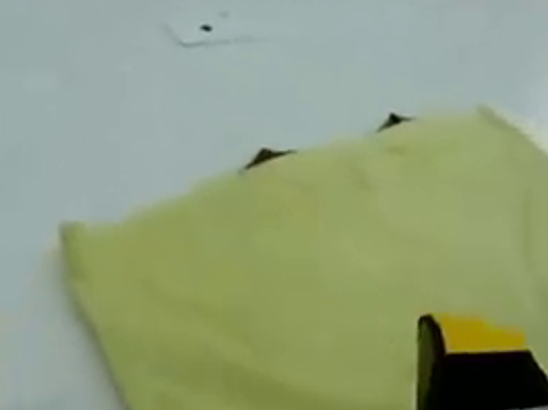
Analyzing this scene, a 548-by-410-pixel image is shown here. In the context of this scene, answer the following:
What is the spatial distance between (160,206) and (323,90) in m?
0.168

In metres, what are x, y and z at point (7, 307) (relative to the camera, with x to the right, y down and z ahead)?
(-0.113, 0.050, 0.163)

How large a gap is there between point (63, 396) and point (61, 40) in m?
0.266

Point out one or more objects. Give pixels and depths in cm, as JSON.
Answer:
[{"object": "white tabletop", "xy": [5, 110], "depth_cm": 23.4}, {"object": "yellow garment", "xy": [344, 317], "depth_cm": 20.0}]

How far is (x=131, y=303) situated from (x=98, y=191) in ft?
0.234

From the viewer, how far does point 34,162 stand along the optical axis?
0.217 metres

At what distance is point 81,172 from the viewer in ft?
0.726

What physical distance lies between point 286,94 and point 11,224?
206 mm

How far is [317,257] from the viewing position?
0.218 metres

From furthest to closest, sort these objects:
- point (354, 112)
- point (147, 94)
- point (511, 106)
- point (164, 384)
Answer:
point (511, 106) > point (354, 112) > point (147, 94) > point (164, 384)

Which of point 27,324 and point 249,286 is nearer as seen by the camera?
point 27,324

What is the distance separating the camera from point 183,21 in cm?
34.9

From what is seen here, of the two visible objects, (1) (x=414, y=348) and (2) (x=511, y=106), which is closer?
(1) (x=414, y=348)

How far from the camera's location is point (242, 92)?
0.986 feet

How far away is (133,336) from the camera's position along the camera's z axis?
16.7 cm

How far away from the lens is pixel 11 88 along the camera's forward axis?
0.248 m

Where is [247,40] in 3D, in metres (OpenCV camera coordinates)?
(-0.021, -0.138, 0.351)

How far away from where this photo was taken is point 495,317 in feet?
0.731
